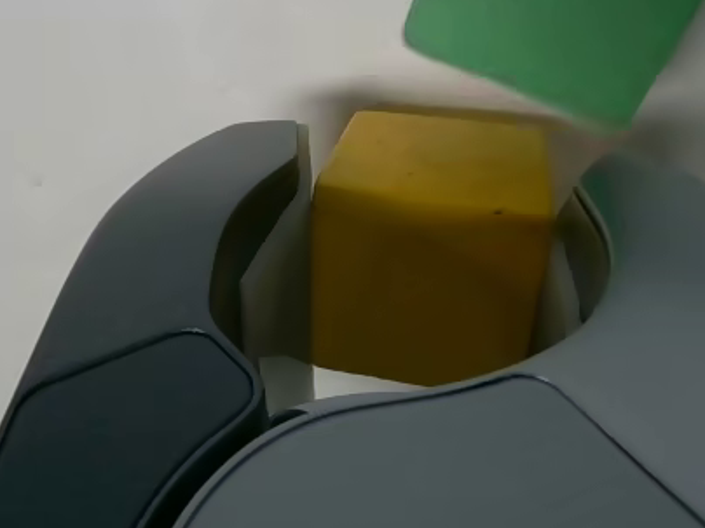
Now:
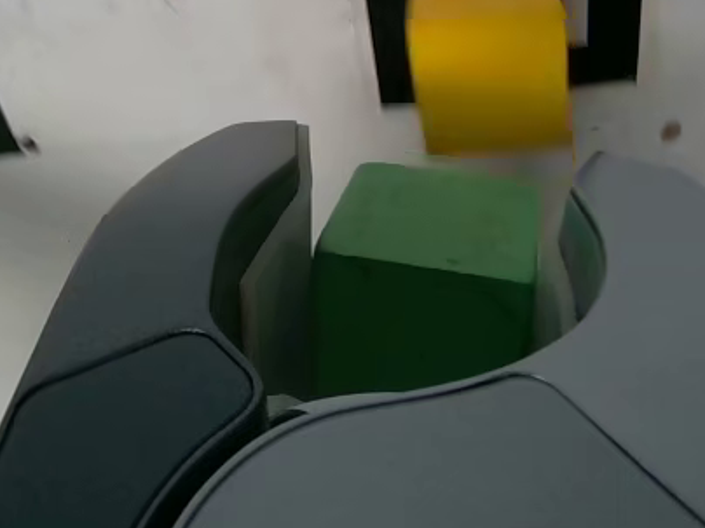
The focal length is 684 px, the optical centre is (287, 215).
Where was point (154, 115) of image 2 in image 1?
out of view
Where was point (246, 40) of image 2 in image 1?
out of view
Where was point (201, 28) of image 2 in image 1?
out of view
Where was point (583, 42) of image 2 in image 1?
out of view
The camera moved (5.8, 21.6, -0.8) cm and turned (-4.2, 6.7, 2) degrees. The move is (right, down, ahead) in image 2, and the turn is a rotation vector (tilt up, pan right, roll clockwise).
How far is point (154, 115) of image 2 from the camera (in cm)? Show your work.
Match in image 1: out of view, so can't triangulate
Depth by eye: about 30.7 cm
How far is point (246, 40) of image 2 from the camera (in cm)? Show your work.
Match in image 1: out of view, so can't triangulate
Depth by eye: about 28.0 cm
